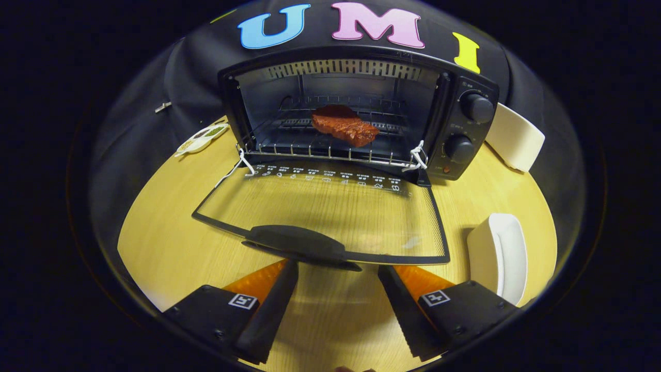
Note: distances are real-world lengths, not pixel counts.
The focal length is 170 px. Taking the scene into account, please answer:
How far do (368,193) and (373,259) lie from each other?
104mm

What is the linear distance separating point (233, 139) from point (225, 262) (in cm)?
33.8

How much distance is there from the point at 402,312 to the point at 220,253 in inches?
7.84

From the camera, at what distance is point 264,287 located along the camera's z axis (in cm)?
8.9

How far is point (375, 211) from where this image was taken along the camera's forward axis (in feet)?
0.630

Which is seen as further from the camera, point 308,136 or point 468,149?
point 308,136

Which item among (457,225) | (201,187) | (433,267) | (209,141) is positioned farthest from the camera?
(209,141)

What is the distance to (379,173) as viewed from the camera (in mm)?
232

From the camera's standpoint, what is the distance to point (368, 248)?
0.159 m

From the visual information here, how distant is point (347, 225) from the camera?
7.13 inches

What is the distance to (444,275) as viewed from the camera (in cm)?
13.0

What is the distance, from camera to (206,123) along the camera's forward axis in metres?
0.603

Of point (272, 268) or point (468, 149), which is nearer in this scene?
point (272, 268)

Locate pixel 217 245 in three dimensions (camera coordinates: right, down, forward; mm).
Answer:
(-149, 75, 164)

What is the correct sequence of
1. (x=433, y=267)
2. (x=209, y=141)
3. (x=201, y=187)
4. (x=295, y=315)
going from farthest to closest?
(x=209, y=141) > (x=201, y=187) > (x=433, y=267) > (x=295, y=315)

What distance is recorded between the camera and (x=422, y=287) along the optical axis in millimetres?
84

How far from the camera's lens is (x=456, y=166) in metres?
0.179

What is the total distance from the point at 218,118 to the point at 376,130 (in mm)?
828

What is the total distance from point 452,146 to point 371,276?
0.182 m

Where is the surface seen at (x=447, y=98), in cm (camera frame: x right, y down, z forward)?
(11.4, -11.0, 11.6)

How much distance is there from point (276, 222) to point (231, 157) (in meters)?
0.217

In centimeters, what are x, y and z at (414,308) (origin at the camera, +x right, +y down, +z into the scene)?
(4.4, 7.3, 6.3)
